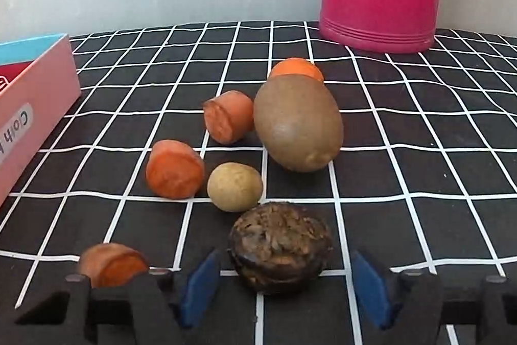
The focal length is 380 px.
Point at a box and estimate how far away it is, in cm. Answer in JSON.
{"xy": [16, 147], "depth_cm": 19.9}
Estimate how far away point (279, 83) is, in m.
0.21
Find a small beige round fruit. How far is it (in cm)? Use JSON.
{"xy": [235, 186], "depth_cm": 17.5}
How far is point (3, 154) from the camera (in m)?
0.18
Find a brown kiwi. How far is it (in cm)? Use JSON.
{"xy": [298, 124], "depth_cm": 19.4}
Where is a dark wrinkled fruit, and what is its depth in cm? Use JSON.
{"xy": [280, 247], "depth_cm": 12.9}
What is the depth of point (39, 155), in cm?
22.4
